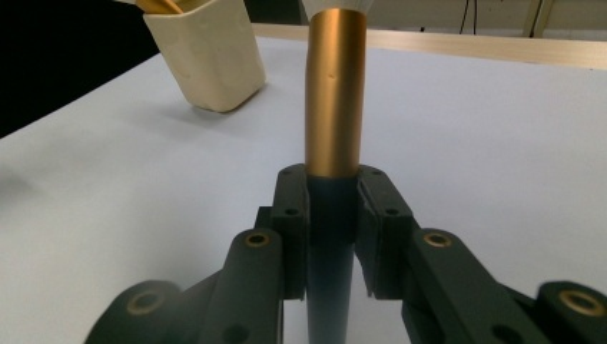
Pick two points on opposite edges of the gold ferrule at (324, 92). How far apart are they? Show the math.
Real span ≈ 1.5 cm
Edge pixels: (305, 91), (362, 94)
Apparent span = √((362 − 305)² + (94 − 91)²) = 57 px
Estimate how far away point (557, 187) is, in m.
0.195
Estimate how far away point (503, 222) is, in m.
0.185
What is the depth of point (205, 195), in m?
0.257
